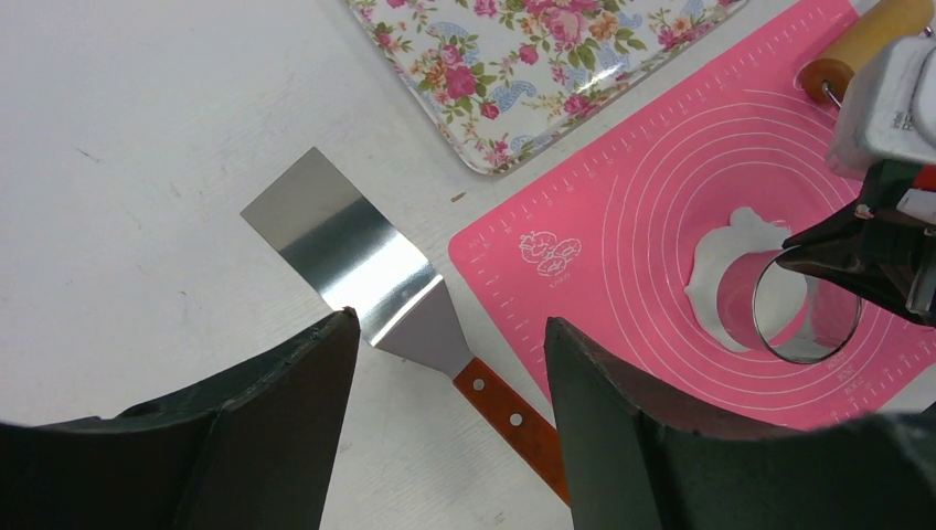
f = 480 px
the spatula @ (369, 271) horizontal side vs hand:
left
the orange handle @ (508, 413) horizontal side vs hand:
right
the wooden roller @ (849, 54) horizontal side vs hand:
right
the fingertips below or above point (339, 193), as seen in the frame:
below
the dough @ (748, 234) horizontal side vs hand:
right
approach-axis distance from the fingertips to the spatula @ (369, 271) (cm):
13.3
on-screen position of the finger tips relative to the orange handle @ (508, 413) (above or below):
above
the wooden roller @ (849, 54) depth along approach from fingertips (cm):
26.7
